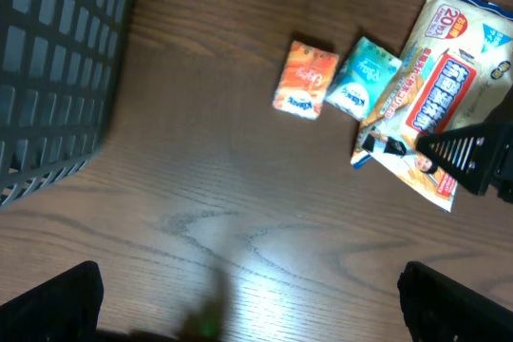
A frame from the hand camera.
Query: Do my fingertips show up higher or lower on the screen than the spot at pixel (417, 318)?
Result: higher
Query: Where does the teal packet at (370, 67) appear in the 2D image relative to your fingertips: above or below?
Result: above
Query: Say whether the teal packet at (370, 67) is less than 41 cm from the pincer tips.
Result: yes
